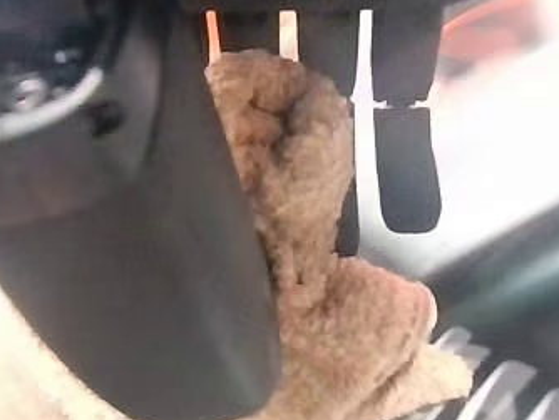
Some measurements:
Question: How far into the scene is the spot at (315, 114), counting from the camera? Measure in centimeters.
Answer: 9.3 cm

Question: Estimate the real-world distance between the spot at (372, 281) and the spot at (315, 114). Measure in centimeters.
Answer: 3.8 cm

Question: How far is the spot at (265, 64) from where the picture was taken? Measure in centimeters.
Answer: 9.3 cm

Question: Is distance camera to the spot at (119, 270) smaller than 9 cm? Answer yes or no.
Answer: Yes

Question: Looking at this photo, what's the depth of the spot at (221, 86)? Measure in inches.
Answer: 3.6 in

